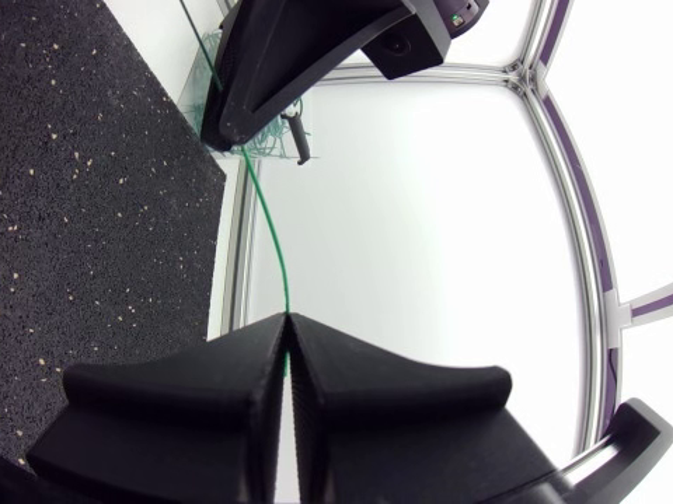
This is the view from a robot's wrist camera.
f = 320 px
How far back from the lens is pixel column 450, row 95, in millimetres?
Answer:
About 739 millimetres.
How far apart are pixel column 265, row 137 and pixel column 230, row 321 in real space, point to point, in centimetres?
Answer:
I get 33.3 centimetres.
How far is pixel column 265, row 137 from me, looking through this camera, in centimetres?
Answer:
I'd say 45.3 centimetres.
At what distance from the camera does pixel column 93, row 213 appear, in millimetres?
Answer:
The depth is 229 millimetres.
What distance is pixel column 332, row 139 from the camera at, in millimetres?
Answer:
Its depth is about 717 millimetres.
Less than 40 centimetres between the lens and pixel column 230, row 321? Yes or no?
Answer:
no
